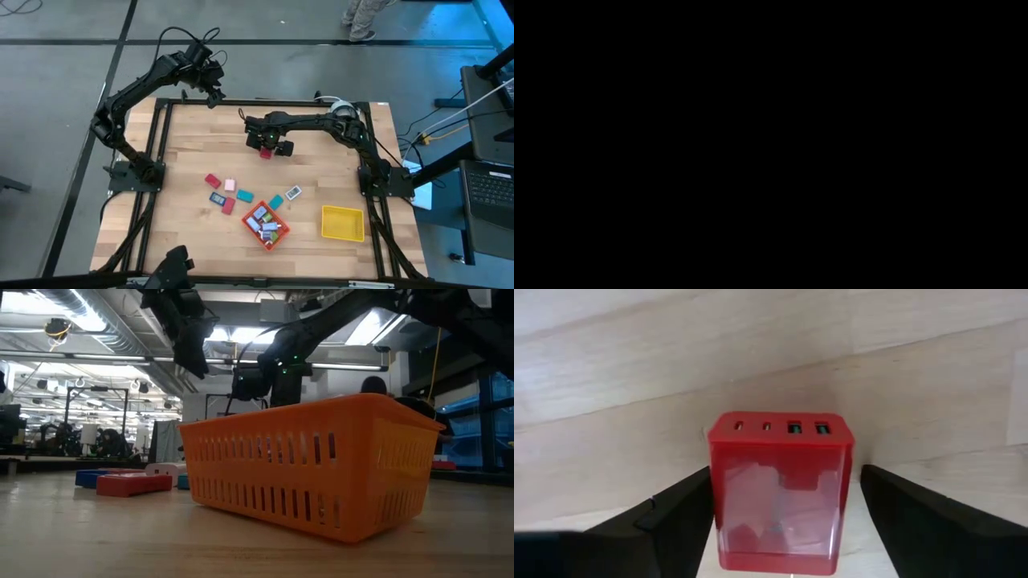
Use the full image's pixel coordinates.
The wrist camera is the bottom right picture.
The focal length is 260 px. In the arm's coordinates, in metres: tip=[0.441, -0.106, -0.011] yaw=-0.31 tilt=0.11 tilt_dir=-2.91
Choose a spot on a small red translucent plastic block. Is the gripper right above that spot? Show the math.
Small red translucent plastic block: at (781, 493)
Where the gripper would land: (794, 475)
Offset right in the picture ~ -0.004 m
Offset up in the picture ~ 0.010 m (measured parallel to the ground, though from here the point appears below the landing spot)
Picture right, in the arm's axes = (cos(yaw), sin(yaw)) = (cos(-0.31), sin(-0.31)) = (0.952, -0.305)
Picture up, in the arm's axes = (-sin(yaw), cos(yaw)) = (0.305, 0.952)
Move = offset right * picture right + offset up * picture up = -0.004 * (0.952, -0.305) + 0.010 * (0.305, 0.952) = (-0.001, 0.011) m
Target = tip + move = (0.441, -0.106) + (-0.001, 0.011) = (0.440, -0.095) m
Distance to move = sqrt((-0.001)**2 + 0.011**2) = 0.011 m
Lined up (within 0.02 m)? 0.011 < 0.02, so yes
